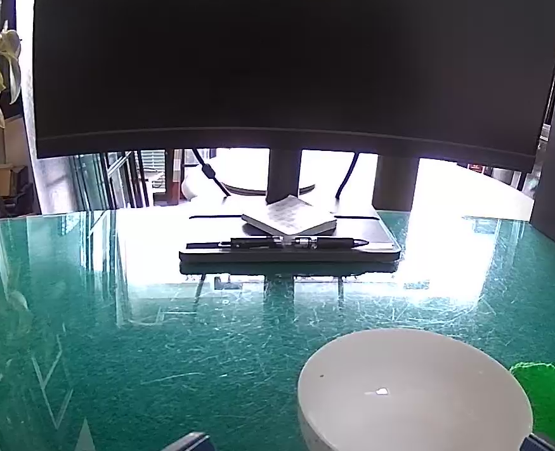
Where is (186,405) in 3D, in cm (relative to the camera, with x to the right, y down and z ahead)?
(-5.8, 10.5, 26.6)

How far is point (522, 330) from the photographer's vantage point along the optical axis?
35.2 cm

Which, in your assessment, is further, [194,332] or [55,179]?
[55,179]

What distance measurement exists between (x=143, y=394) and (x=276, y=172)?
33.8cm

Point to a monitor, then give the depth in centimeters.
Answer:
[297,18], 41.6 centimeters

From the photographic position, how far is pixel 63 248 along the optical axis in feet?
1.612

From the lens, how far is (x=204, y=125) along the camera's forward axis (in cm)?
45.3

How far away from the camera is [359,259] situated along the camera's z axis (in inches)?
18.31

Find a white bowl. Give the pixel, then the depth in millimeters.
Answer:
[411, 424], 198 millimeters

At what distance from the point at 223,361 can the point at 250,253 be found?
15.9 centimetres

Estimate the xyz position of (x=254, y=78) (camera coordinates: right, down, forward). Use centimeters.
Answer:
(-2.6, -14.1, 43.8)

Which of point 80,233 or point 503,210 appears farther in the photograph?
point 503,210

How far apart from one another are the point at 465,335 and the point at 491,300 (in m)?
0.079

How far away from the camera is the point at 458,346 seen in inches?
9.20

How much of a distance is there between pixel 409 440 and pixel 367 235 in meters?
0.331

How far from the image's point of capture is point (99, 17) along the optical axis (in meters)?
0.401

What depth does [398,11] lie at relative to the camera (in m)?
0.414

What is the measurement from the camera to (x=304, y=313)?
0.372 m

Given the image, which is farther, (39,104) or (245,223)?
(245,223)
